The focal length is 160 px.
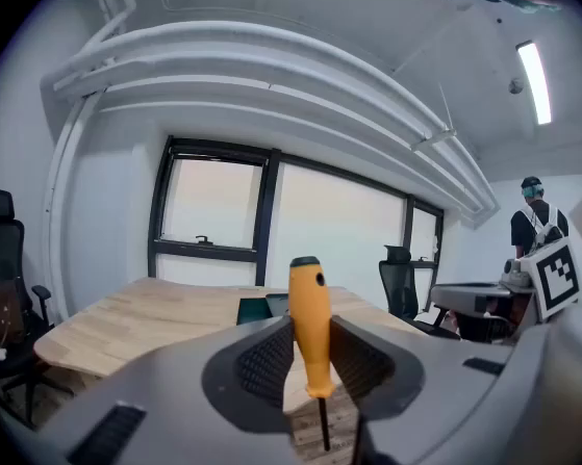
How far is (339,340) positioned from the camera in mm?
87

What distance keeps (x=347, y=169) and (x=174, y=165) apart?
4.749 ft

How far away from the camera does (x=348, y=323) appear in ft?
0.292

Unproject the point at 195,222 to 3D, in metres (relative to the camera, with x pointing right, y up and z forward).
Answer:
(-0.730, 0.086, 1.121)

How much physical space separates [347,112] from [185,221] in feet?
4.587

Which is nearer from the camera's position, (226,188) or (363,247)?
(226,188)

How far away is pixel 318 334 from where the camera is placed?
0.316ft

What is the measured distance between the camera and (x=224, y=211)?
1.173 m

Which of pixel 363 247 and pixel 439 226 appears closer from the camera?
pixel 363 247

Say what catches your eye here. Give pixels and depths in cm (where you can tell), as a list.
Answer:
- dark shaft (324, 425)
- orange-handled screwdriver (309, 307): 9.9 cm

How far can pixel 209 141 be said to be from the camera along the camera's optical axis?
1079 mm

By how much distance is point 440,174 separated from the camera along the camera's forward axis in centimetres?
127.9

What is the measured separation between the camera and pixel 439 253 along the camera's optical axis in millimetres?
1767

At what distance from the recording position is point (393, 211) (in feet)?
5.204

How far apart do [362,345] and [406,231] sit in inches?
78.64

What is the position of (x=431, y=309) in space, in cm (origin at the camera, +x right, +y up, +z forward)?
(217.7, -119.0, 172.7)

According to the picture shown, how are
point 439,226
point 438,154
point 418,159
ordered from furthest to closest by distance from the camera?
point 439,226, point 418,159, point 438,154

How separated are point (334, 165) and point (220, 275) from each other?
1.331 metres
